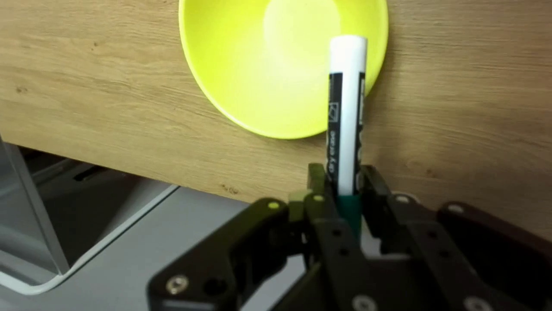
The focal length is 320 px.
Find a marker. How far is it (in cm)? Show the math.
Location: (347, 46)
Endpoints: (342, 195), (349, 35)
Size in the image = √((349 - 342)² + (195 - 35)²) = 160 px
True size ≈ 7.4 cm
Distance = focal length × true size / size in the image = 320 × 7.4 / 160 = 14.8 cm
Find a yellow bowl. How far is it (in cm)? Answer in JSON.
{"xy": [255, 41], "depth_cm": 32.0}
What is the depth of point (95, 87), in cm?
44.5
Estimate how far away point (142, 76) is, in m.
0.406
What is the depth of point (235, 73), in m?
0.311
